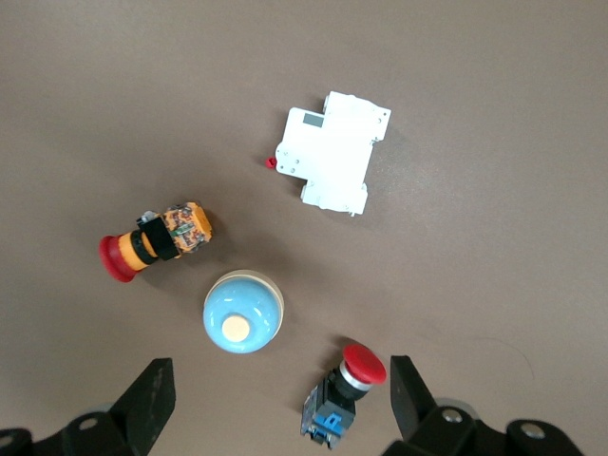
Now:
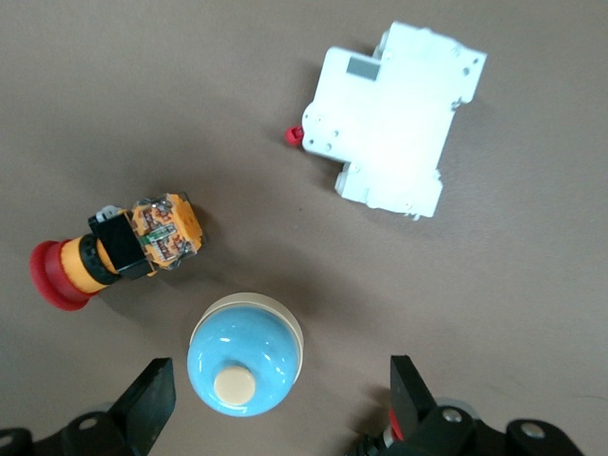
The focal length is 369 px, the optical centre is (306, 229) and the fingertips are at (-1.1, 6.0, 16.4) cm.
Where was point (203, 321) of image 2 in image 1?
[213, 289]
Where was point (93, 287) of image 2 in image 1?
[140, 266]
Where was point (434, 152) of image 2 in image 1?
[361, 172]
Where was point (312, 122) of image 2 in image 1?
[281, 154]
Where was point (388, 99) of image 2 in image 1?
[329, 139]
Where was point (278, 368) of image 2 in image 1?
[266, 320]
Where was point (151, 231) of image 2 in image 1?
[178, 227]
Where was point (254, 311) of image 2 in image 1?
[248, 281]
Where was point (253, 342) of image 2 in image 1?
[248, 301]
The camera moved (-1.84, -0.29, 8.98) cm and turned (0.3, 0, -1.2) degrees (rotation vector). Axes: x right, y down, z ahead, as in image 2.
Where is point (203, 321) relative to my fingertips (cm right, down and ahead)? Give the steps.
Match in image 1: (213, 289)
Lens distortion: small
With the camera's turn undone = (213, 289) rotated by (-0.3, 0, 1.2) degrees = (212, 289)
Shift in y = 289 − 321 = -32 px
Pixels from centre = 289 − 229 = 60 px
Depth = (focal length × move down − pixels from centre × move ahead) / shift = (369 × (-0.29) − 60 × 8.98) / (-32) = (-107.01 − 538.8) / (-32) = -645.81 / (-32) = 20.2 cm
Right of the camera = (x − centre x) × depth / focal length = (203 − 306) × 20.2 / 369 = -5.6 cm
Down from the camera = (y − centre y) × depth / focal length = (321 − 229) × 20.2 / 369 = 5.0 cm
From the fingertips = (right, down, depth) − fingertips = (-5.6, 5.0, 20.2) − (-1.1, 6.0, 16.4) = (-4.5, -1.0, 3.8) cm
If I closed now, would that point be between the fingertips? no
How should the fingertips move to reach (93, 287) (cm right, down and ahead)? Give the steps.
Match in image 1: (140, 266)
Lens distortion: small
With the camera's turn undone = (140, 266) rotated by (-0.3, 0, 1.2) degrees = (139, 264)
Shift in x = 139 − 93 = 46 px
Pixels from centre = 139 − 306 = -167 px
Depth = (focal length × move right − pixels from centre × move ahead) / shift = (369 × (-1.84) − (-167) × 8.98) / 46 = (-678.96 − (-1499.66)) / 46 = 820.7 / 46 = 17.8 cm
Right of the camera = (x − centre x) × depth / focal length = (93 − 306) × 17.8 / 369 = -10.3 cm
Down from the camera = (y − centre y) × depth / focal length = (287 − 229) × 17.8 / 369 = 2.8 cm
From the fingertips = (right, down, depth) − fingertips = (-10.3, 2.8, 17.8) − (-1.1, 6.0, 16.4) = (-9.2, -3.2, 1.4) cm
If I closed now, would that point be between the fingertips? no
